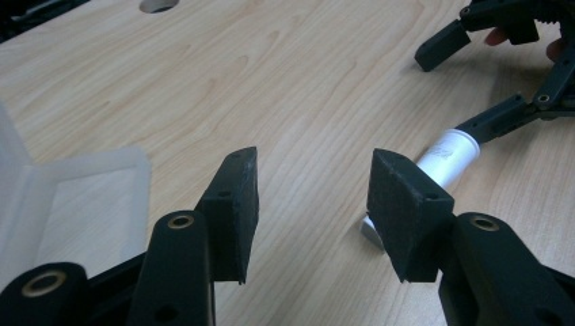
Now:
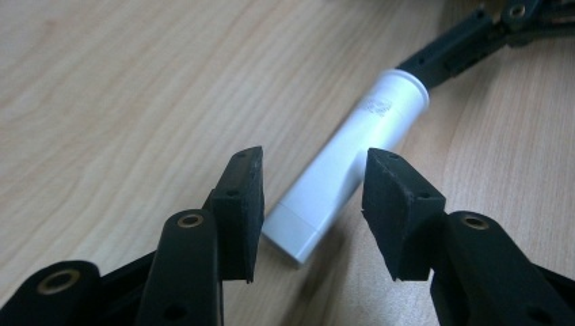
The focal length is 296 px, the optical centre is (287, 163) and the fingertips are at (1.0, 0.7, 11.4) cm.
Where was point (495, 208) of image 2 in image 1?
[528, 231]
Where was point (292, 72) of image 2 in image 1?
[378, 124]
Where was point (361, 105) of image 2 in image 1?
[430, 151]
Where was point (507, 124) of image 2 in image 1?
[543, 173]
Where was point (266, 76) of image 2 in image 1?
[360, 126]
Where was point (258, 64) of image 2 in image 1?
[353, 117]
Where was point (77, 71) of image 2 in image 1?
[232, 113]
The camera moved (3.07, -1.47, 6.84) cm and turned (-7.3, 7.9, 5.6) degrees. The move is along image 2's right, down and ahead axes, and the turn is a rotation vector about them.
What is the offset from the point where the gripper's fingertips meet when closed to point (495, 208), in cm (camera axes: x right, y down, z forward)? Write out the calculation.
Match in image 1: (528, 231)
Lens distortion: small
Without the rotation = (528, 231) rotated by (7.3, -7.9, -5.6) degrees = (467, 169)
Shift in y = 169 − 208 = -39 px
Pixels from centre = 169 − 163 = 6 px
Depth = (focal length × move down − pixels from centre × move ahead) / shift = (296 × (-1.47) − 6 × 6.84) / (-39) = (-435.12 − 41.04) / (-39) = -476.16 / (-39) = 12.2 cm
Right of the camera = (x − centre x) × depth / focal length = (495 − 287) × 12.2 / 296 = 8.6 cm
Down from the camera = (y − centre y) × depth / focal length = (208 − 163) × 12.2 / 296 = 1.9 cm
Offset = (right, down, depth) − fingertips = (8.6, 1.9, 12.2) − (1.0, 0.7, 11.4) = (7.6, 1.2, 0.8) cm
Between the fingers? no
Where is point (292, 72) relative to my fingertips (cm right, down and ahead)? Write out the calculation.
Match in image 1: (378, 124)
Lens distortion: small
Without the rotation = (378, 124) rotated by (7.3, -7.9, -5.6) degrees = (331, 80)
Shift in x = 331 − 292 = 39 px
Pixels from centre = 331 − 287 = 44 px
Depth = (focal length × move right − pixels from centre × move ahead) / shift = (296 × 3.07 − 44 × 6.84) / 39 = (908.72 − 300.96) / 39 = 607.76 / 39 = 15.6 cm
Right of the camera = (x − centre x) × depth / focal length = (292 − 287) × 15.6 / 296 = 0.3 cm
Down from the camera = (y − centre y) × depth / focal length = (72 − 163) × 15.6 / 296 = -4.8 cm
Offset = (right, down, depth) − fingertips = (0.3, -4.8, 15.6) − (1.0, 0.7, 11.4) = (-0.7, -5.5, 4.2) cm
Between the fingers? no
